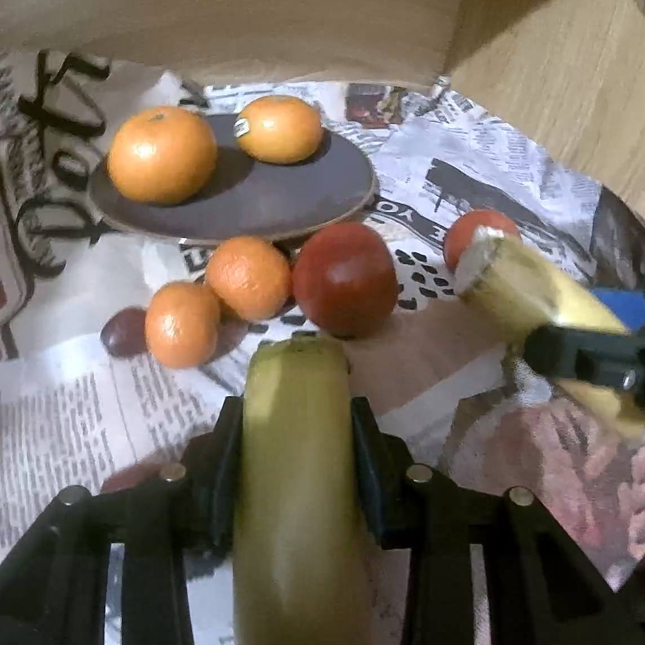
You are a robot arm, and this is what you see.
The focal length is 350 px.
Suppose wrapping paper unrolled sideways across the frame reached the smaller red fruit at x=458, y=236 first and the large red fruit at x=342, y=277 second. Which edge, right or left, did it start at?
right
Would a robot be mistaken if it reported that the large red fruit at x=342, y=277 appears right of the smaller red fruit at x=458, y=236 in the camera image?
yes
